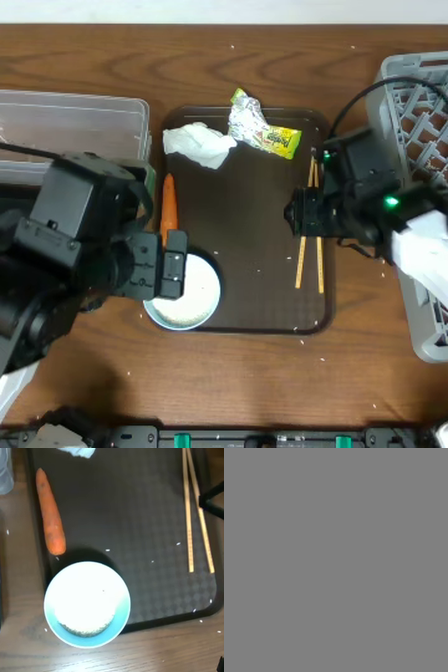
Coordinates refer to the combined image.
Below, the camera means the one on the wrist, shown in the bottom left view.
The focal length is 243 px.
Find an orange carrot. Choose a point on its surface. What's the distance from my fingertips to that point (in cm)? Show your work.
Where the fingertips would meet: at (101, 667), depth ≈ 9.5 cm
Orange carrot: at (50, 522), depth ≈ 35.4 cm
Forward = object depth - fingertip depth = 35.4 - 9.5 = 25.9 cm
Right of the fingertips ≈ -7.6 cm
Down from the fingertips ≈ -12.1 cm
Distance = sqrt(forward^2 + right^2 + down^2) = sqrt(25.9^2 + (-7.6)^2 + (-12.1)^2) = 29.6 cm
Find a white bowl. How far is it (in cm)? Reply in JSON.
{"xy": [88, 605], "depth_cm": 37.3}
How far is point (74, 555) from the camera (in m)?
0.38
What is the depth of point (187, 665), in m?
0.41
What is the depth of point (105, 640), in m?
0.34
